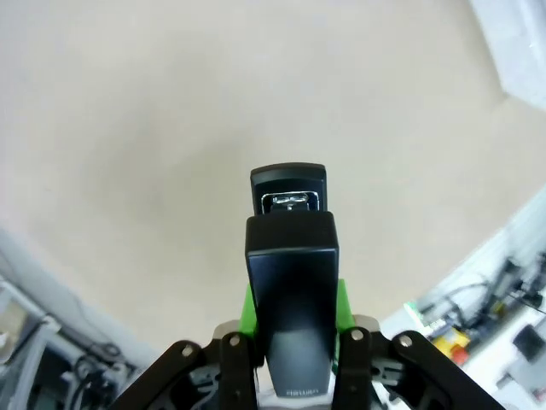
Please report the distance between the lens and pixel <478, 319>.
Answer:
27.2 inches
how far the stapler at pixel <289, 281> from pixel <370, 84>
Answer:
7.8 inches
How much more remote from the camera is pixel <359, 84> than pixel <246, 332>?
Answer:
4.8 inches
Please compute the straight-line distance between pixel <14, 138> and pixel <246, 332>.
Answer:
9.6 inches
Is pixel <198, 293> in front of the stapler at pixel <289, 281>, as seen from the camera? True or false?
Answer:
False
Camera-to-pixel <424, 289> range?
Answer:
14.2 inches
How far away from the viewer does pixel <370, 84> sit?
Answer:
9.0 inches
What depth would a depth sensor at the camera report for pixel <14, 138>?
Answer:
7.4 inches
